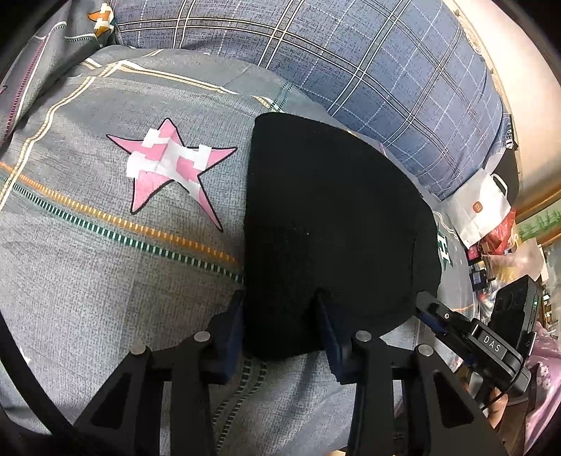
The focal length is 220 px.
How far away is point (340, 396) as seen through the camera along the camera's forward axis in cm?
13.7

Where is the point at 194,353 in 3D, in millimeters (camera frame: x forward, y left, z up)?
(65, 30, -40)

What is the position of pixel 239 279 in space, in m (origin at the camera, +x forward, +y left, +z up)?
(0.131, 0.025, -0.024)

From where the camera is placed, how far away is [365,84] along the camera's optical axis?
0.299m

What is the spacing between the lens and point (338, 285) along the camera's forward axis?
0.383ft

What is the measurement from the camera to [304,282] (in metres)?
0.108

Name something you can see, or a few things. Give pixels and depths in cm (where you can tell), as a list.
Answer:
- grey star-print quilt (105, 281): 9.1 cm
- white paper bag (480, 210)
- black pants (326, 218): 12.1 cm
- large blue plaid cushion (351, 53)

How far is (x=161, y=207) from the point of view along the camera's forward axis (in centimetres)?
11.9

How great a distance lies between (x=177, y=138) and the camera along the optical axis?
144 mm

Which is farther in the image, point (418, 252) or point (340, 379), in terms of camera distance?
point (418, 252)

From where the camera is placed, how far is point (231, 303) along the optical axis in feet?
0.315

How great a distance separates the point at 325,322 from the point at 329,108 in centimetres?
39.4

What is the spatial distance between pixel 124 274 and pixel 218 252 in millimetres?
60

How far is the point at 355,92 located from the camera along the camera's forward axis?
31.5 cm

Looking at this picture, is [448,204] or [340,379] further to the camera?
[448,204]

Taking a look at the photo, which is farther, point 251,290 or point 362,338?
point 251,290

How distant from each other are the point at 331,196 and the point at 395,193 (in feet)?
0.242

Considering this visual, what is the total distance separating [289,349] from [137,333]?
0.083 metres
